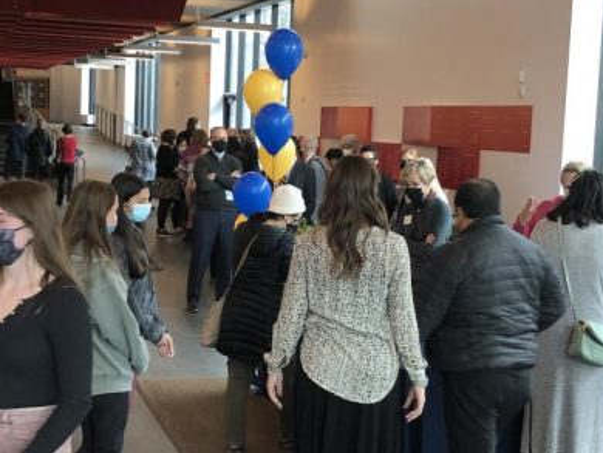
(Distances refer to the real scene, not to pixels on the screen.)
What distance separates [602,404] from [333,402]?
4.83 feet

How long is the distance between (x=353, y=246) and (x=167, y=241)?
1061cm

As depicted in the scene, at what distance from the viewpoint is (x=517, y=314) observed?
3.65 meters

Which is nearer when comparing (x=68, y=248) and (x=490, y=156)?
(x=68, y=248)

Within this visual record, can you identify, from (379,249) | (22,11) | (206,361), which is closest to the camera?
(379,249)

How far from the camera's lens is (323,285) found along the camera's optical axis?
331 cm

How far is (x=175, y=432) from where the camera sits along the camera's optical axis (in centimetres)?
543

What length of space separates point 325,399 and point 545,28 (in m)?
5.58

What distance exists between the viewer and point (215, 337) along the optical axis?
4.91m

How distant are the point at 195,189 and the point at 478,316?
555cm

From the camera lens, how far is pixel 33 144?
59.4 feet

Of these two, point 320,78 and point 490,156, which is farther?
point 320,78

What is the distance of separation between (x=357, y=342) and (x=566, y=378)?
1.31 meters

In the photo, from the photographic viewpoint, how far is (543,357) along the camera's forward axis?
4239 mm

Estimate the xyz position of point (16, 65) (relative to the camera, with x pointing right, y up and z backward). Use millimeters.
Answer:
(-8805, 4960, -30566)

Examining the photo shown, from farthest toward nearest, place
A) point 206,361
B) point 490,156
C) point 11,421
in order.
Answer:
point 490,156 → point 206,361 → point 11,421

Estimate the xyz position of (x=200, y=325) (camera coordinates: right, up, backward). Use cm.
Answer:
(-85, -83, -834)

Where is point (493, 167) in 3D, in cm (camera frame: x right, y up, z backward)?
(170, 52, -887)

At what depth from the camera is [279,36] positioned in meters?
7.74

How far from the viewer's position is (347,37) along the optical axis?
12.6m

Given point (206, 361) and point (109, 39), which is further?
point (109, 39)

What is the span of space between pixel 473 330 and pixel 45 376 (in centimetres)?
172

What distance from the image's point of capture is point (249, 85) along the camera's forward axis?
8196mm
